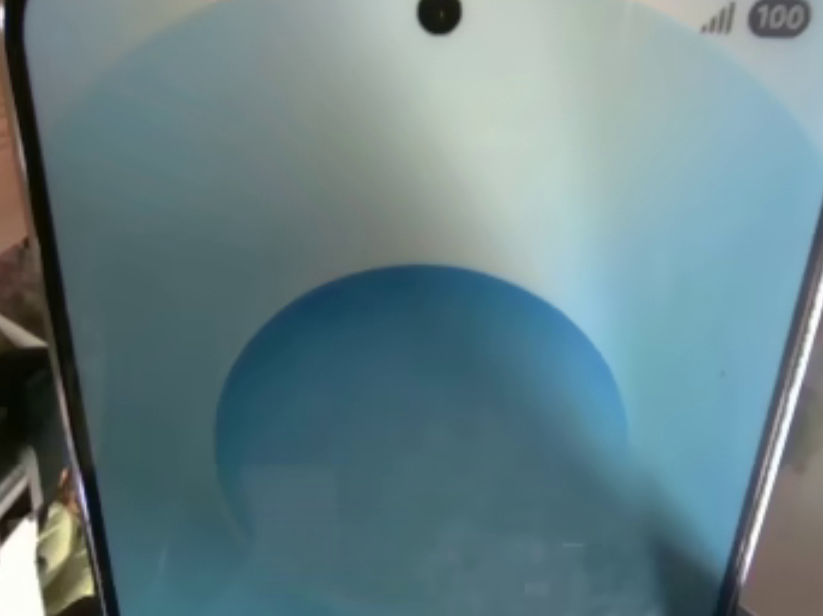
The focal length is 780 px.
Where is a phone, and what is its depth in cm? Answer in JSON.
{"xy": [439, 169], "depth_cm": 6.6}
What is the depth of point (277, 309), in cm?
7.2
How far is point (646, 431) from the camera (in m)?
0.076
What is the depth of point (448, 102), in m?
0.064
